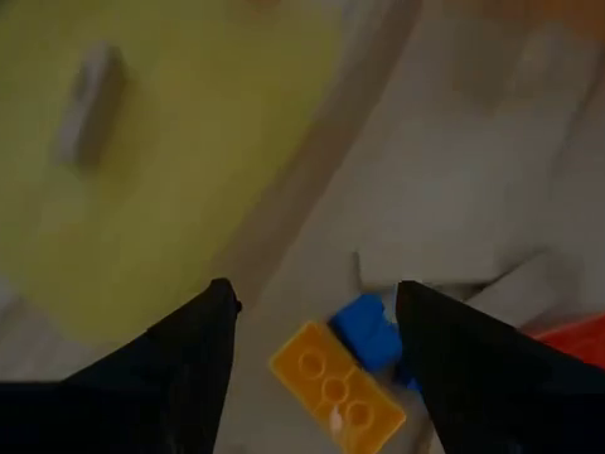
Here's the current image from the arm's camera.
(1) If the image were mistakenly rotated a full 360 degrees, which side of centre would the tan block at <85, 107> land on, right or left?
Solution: left
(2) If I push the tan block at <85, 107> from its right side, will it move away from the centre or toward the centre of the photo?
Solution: away from the centre
